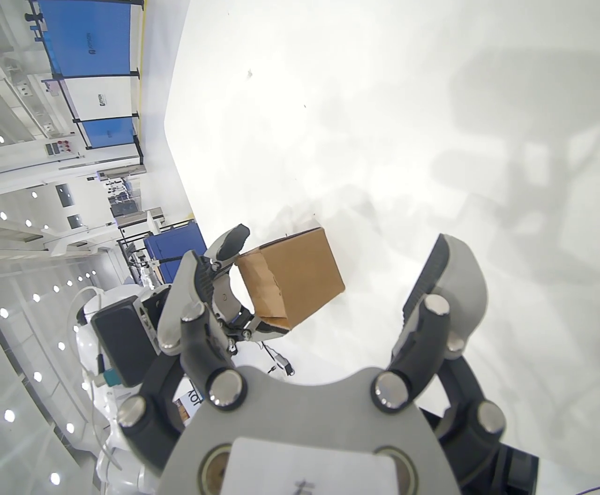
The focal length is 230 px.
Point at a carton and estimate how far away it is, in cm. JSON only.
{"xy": [296, 280], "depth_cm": 22.9}
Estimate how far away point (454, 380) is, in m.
0.07
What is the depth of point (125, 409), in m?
0.06
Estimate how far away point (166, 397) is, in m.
0.07
